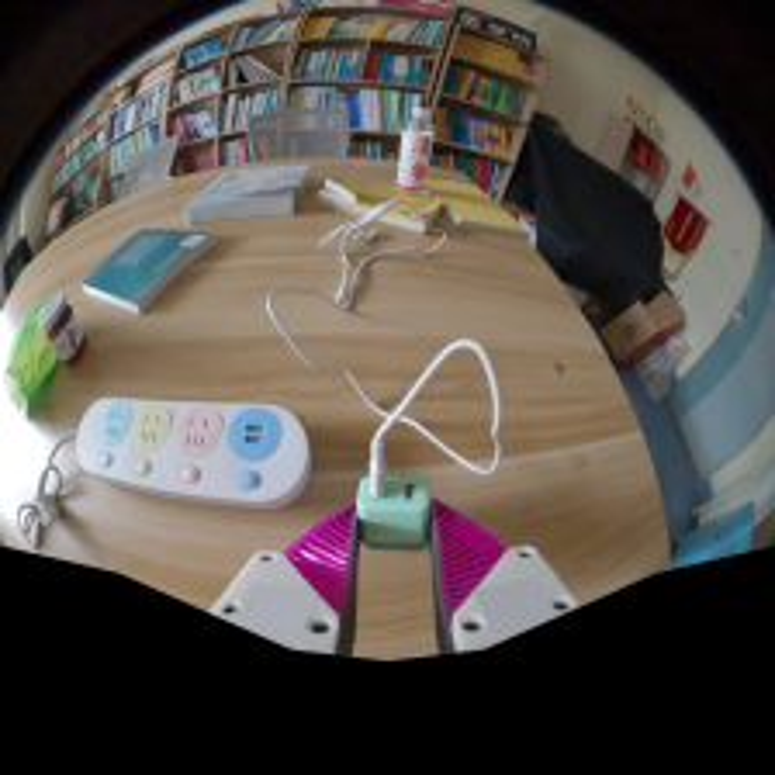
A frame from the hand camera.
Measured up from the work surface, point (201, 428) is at 3.3 cm.
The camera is 22.5 cm above the work surface.
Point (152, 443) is 3.2 cm above the work surface.
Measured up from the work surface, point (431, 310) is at 0.0 cm.
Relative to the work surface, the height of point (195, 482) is 3.2 cm.
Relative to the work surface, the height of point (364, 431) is 0.0 cm.
